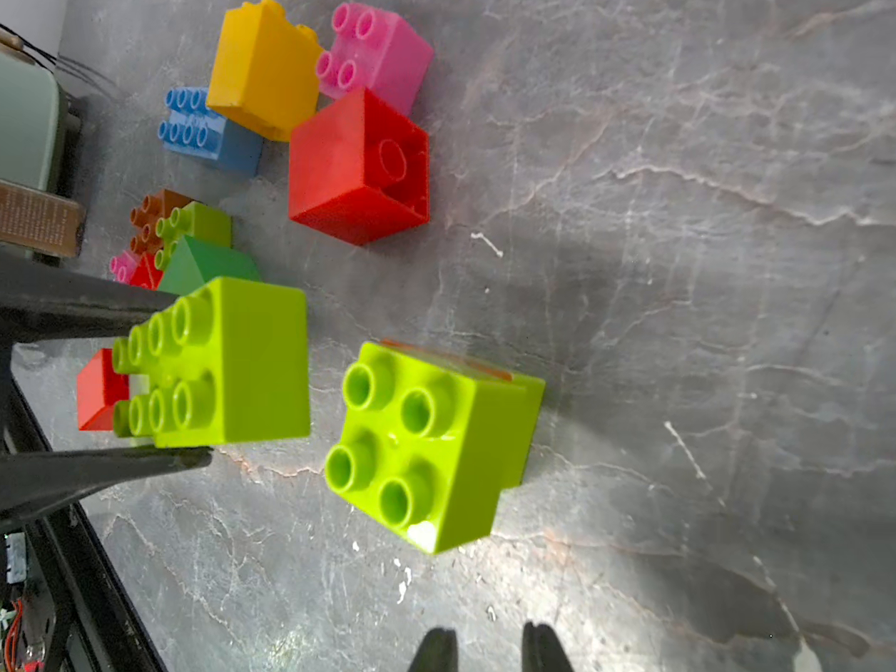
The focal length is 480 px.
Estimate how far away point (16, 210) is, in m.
0.35
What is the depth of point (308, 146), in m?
0.16
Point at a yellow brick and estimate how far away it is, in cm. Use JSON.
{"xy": [266, 88], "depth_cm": 19.8}
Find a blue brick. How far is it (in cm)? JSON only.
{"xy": [199, 133], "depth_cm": 22.7}
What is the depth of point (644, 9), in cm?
13.3
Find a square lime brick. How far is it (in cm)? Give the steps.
Pixel: (218, 352)
Edge pixels: (207, 284), (212, 443)
Apparent size = √((212 − 207)² + (443 − 284)²) = 159 px
Physical size ≈ 3.0 cm
Depth = focal length × physical size ÷ apparent size = 480 × 3.0 ÷ 159 = 9.1 cm
